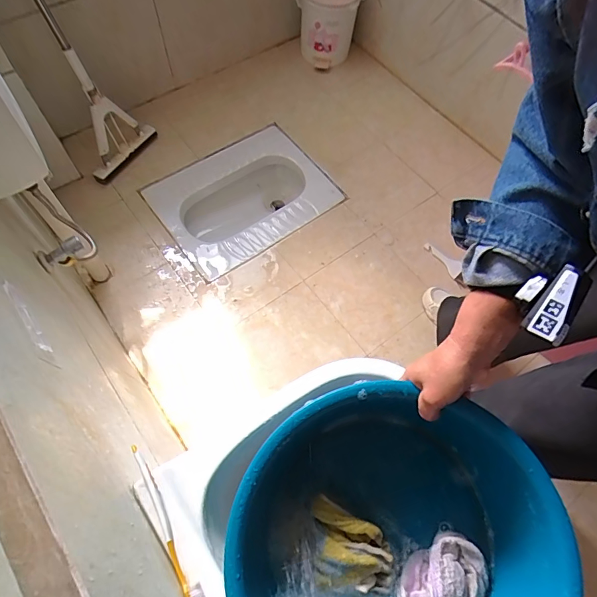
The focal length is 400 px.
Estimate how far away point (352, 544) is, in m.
0.463
